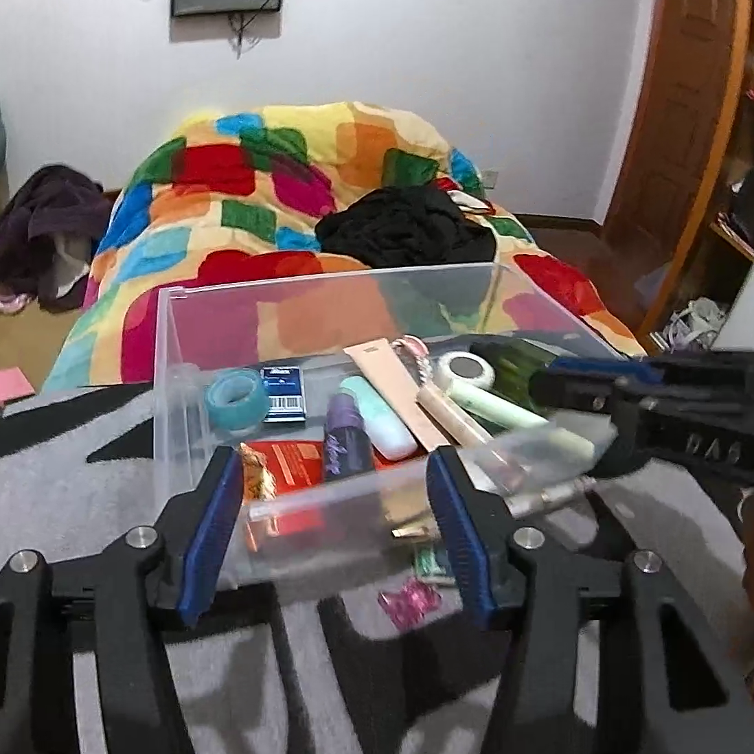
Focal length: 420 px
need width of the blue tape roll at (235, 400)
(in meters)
0.038 meters
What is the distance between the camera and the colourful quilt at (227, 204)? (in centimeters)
68.0 centimeters
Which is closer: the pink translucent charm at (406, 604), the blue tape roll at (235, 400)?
the pink translucent charm
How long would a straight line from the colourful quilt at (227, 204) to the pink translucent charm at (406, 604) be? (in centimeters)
66.6 centimeters
